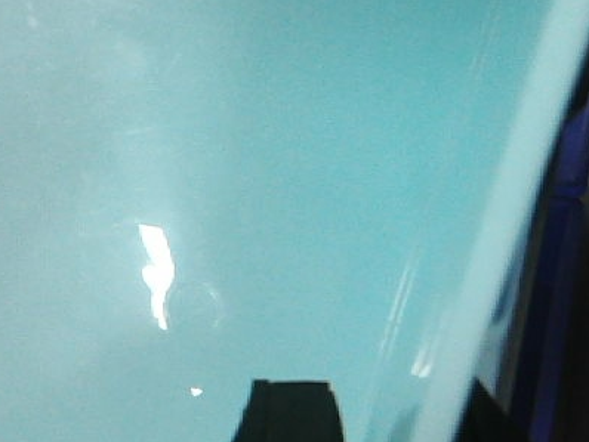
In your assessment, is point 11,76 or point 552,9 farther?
point 11,76

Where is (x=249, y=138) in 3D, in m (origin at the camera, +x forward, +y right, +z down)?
(0.206, -0.012, -0.023)

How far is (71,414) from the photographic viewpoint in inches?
8.07

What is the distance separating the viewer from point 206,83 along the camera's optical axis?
20.5 centimetres

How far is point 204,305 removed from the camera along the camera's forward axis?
20.1 centimetres

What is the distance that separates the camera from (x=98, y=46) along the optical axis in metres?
0.203

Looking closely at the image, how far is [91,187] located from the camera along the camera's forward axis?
20.5 cm

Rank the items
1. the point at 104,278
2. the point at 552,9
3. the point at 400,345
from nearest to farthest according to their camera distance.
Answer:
the point at 552,9
the point at 400,345
the point at 104,278

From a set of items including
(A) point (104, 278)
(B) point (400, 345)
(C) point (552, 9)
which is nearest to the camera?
(C) point (552, 9)

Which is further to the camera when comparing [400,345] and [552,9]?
[400,345]

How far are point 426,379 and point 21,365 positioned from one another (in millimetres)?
143

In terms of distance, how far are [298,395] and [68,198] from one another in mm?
123

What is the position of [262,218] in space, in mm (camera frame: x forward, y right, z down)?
(206, -9, -1)

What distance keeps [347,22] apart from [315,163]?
4.0cm

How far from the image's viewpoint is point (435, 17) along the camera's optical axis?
200 millimetres

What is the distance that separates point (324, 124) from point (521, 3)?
0.203 feet

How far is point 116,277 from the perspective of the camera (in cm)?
20.2

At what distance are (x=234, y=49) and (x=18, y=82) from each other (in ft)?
0.190

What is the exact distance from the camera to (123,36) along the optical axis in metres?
0.202

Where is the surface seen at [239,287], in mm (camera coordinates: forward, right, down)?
(202, -15, 18)

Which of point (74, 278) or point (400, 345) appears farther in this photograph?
point (74, 278)

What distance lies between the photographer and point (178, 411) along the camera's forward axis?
0.201m

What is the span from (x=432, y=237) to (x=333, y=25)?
0.066m
